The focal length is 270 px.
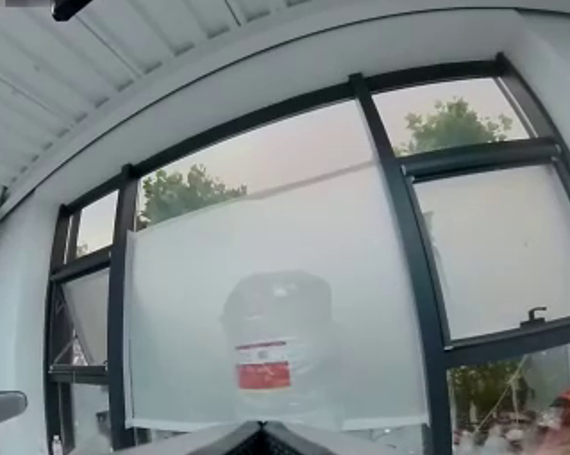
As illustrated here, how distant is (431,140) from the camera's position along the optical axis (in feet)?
4.424

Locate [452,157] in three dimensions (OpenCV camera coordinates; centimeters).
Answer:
(76.8, -34.8, 117.7)

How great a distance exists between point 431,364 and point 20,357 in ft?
8.604

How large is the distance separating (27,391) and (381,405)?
241.0cm

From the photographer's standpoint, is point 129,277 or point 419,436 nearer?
point 419,436

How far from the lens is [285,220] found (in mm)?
1389

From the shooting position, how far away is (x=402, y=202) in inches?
45.55

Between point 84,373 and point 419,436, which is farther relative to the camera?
point 84,373

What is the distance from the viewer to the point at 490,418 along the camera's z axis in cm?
80.3

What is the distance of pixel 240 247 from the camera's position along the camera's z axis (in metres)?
1.412

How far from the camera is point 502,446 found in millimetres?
720

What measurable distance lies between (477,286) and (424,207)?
40.8 centimetres

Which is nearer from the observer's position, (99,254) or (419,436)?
(419,436)

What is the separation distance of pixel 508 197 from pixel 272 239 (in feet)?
3.740

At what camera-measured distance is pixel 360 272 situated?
1.167 metres

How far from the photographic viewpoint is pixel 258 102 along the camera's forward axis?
5.496ft

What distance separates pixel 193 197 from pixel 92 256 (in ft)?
2.982

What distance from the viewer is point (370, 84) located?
1.534 meters

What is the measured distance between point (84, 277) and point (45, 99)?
1377mm

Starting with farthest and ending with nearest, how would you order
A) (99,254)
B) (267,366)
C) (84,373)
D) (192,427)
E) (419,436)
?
(99,254)
(84,373)
(192,427)
(419,436)
(267,366)

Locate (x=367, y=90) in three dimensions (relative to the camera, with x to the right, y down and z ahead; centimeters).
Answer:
(45.0, -77.2, 146.9)

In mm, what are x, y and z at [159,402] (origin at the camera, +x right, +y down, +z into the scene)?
(-707, 953, 1202)

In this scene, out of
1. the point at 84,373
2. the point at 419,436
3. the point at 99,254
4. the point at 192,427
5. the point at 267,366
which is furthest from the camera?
the point at 99,254
